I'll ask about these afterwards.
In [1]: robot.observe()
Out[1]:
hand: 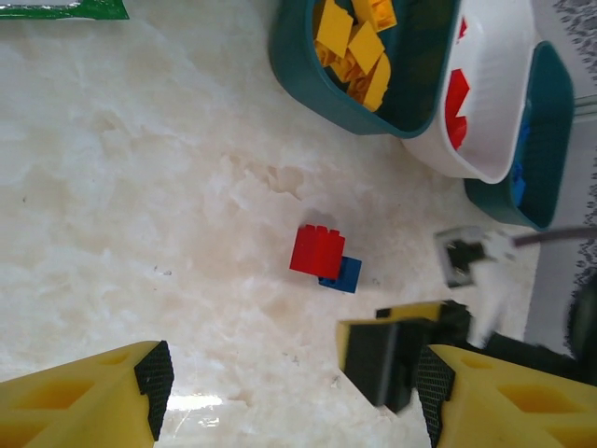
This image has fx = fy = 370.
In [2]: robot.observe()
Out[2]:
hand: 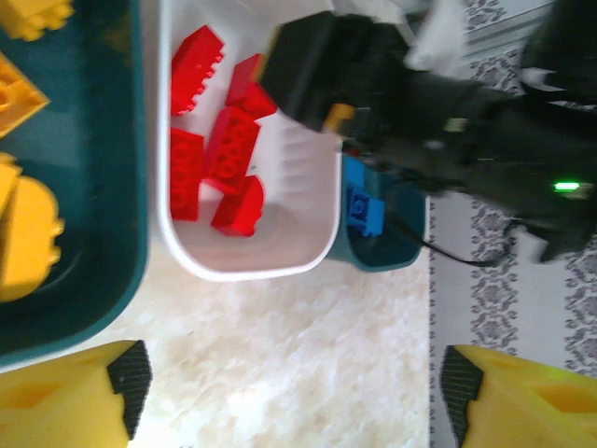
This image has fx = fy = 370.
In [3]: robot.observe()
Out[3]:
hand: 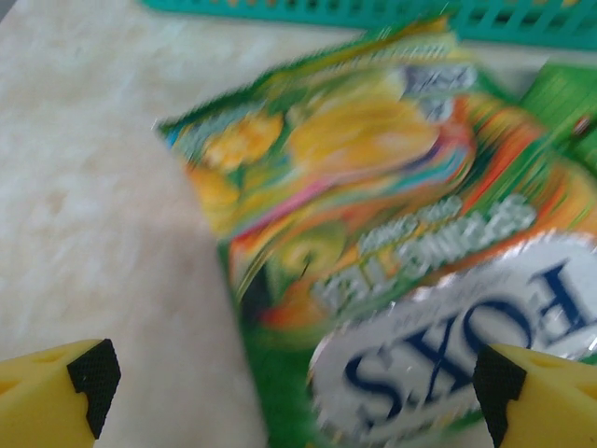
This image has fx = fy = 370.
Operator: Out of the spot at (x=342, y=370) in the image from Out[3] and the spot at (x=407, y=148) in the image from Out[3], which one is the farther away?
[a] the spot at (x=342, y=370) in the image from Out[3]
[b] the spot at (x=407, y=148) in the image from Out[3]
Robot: [b] the spot at (x=407, y=148) in the image from Out[3]
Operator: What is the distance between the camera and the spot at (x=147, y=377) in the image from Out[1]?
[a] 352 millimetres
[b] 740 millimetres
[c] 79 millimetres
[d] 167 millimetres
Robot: [c] 79 millimetres
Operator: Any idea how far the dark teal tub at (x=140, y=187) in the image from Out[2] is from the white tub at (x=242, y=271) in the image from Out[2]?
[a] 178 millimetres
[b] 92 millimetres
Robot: [b] 92 millimetres
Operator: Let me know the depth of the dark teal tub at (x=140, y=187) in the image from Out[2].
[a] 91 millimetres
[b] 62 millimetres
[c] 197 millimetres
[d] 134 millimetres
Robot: [c] 197 millimetres
